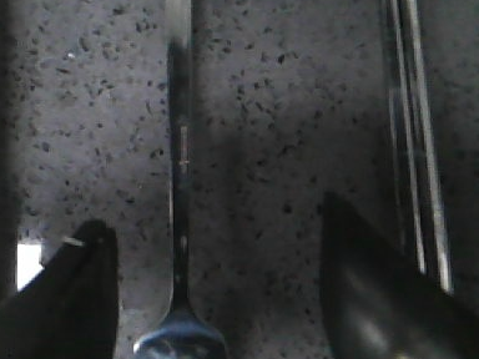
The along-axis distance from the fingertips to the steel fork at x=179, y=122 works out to 5.8 centimetres.
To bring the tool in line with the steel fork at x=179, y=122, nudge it left.
